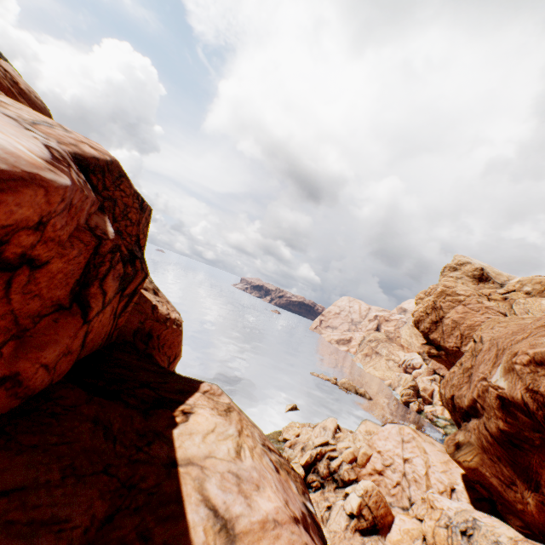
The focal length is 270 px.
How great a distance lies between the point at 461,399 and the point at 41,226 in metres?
29.3

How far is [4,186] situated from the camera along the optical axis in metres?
4.89

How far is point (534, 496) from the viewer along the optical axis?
17219mm

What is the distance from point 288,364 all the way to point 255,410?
110 ft

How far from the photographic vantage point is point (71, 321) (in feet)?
26.9

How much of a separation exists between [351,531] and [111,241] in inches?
1182

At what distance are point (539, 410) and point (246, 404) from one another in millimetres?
38230

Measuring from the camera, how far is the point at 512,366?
17422mm

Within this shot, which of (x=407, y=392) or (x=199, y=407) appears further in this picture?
(x=407, y=392)

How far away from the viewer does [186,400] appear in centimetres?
994

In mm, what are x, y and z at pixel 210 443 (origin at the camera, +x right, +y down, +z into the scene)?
(-1897, 5247, 8375)

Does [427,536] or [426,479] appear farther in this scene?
[426,479]

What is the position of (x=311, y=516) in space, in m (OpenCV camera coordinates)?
(1.24, 7.82, 8.73)

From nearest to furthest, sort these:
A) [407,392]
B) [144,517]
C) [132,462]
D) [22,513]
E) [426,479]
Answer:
[22,513], [144,517], [132,462], [426,479], [407,392]

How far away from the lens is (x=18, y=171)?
524 centimetres

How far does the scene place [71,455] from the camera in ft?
20.5

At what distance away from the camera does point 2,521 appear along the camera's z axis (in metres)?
4.52

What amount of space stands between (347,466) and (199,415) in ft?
96.9

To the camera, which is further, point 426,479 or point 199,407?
point 426,479

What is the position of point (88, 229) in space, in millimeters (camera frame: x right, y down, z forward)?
(-5936, -1385, 8773)

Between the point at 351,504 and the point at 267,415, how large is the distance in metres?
21.5

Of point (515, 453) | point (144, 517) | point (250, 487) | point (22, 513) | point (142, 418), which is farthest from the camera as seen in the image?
point (515, 453)

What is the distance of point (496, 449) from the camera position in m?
19.0
